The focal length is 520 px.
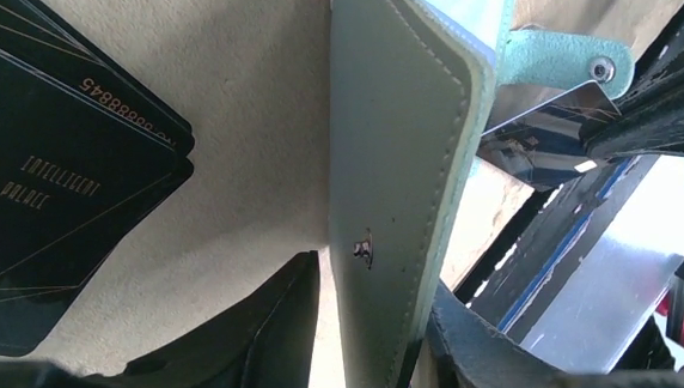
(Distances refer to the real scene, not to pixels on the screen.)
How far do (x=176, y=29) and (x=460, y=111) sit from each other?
0.239 ft

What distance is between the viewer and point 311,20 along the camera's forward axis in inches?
5.34

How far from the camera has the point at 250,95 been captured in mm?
136

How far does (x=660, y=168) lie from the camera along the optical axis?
396mm

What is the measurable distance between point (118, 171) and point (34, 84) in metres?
0.025

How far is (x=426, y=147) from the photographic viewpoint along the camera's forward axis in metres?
0.084

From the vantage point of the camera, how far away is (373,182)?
11.2 cm

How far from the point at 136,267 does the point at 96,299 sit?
0.012m

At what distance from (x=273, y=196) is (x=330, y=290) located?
0.059 meters

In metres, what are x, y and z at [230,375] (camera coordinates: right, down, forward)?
(-0.014, 0.024, 0.069)

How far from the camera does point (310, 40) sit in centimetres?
13.8

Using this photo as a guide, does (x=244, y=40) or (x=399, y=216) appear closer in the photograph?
(x=399, y=216)

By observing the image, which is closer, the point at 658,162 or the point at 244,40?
the point at 244,40

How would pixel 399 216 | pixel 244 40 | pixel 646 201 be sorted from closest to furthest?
pixel 399 216 < pixel 244 40 < pixel 646 201

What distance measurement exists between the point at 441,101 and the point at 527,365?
0.134 ft

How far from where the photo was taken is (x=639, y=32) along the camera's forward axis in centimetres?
26.7

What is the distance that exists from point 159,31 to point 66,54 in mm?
20

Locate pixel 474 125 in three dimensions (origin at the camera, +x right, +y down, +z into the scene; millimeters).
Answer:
(19, -10, 73)

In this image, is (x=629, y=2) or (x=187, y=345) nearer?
(x=187, y=345)

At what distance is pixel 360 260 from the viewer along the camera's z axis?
0.408ft

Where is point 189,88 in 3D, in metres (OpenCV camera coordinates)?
(-0.036, -0.025, 0.124)

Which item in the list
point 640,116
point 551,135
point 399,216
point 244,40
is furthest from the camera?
point 551,135

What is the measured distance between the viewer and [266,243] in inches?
6.53
